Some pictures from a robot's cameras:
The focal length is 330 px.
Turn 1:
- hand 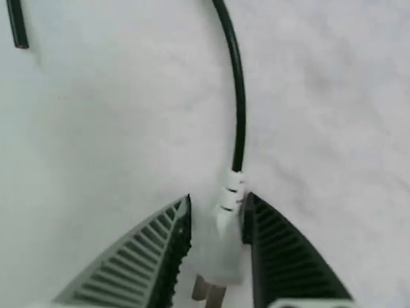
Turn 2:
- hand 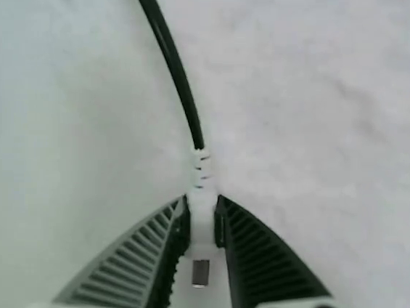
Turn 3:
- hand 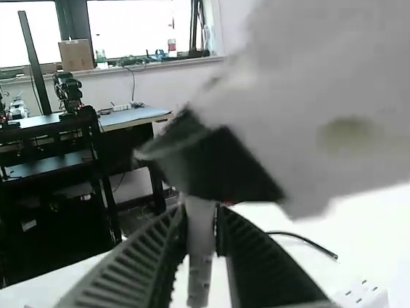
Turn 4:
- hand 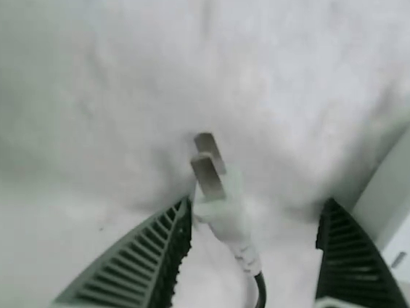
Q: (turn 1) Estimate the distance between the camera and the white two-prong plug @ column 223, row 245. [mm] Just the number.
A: 124
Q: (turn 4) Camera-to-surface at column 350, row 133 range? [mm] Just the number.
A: 108
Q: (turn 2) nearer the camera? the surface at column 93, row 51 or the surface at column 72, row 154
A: surface at column 93, row 51
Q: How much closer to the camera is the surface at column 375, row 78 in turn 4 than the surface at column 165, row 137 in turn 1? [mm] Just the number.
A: 37
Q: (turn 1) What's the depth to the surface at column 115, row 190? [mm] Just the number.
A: 152
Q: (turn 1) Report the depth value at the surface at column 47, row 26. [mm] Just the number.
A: 142
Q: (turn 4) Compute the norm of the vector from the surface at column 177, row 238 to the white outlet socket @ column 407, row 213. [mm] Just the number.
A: 74
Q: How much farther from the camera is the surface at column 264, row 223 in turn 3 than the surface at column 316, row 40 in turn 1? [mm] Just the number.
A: 377
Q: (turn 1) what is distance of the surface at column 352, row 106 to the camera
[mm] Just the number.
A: 110
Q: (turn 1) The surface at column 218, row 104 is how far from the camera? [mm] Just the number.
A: 124
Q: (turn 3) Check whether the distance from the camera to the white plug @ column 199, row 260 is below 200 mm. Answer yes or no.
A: Yes.
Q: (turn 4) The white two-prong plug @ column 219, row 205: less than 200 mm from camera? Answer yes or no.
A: Yes.
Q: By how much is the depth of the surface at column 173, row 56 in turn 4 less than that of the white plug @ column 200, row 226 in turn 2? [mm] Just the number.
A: 27
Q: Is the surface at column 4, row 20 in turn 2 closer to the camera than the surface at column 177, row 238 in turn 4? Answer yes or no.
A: No.
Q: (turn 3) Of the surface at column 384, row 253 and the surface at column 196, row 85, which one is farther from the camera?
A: surface at column 196, row 85
